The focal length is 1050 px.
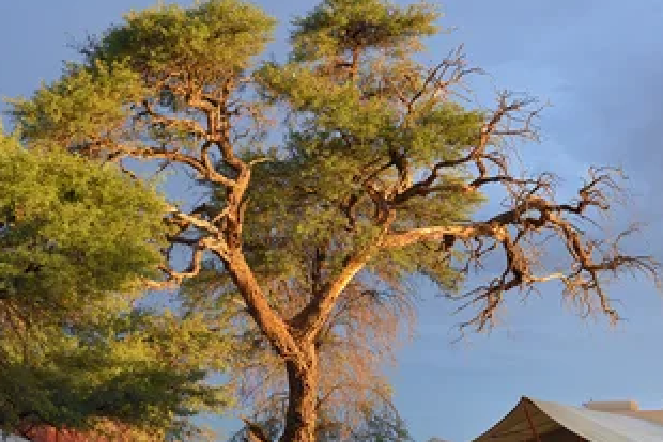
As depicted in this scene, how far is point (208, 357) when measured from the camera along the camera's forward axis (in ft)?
53.6

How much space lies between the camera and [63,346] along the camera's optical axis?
1178cm

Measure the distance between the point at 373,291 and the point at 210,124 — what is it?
14.4 ft

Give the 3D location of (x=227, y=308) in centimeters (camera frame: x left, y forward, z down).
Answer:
(175, 1778, 149)

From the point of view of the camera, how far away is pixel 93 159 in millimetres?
14586

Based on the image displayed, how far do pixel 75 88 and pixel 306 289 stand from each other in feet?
17.5

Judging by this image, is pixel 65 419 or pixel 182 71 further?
pixel 182 71

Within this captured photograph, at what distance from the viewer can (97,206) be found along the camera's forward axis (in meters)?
11.6

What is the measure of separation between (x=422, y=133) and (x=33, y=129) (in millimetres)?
5288

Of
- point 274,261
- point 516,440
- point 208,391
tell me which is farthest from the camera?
point 516,440

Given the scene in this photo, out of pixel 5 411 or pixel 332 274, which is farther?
pixel 332 274

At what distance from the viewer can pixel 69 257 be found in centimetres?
1105

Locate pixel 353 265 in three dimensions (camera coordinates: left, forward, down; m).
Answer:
(-0.33, 15.40, 0.66)

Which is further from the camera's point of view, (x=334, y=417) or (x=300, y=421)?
(x=334, y=417)

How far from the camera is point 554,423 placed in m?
18.9

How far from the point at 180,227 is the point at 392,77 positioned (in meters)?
4.27

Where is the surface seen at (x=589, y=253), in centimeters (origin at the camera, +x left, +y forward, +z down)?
(-409, 1654, 51)

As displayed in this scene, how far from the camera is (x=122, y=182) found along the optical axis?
12.2 metres

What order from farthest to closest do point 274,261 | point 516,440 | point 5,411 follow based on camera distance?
point 516,440
point 274,261
point 5,411

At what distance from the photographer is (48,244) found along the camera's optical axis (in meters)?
11.0

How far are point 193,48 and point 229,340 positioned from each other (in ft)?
16.6

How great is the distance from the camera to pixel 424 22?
16563 mm

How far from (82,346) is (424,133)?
18.5ft
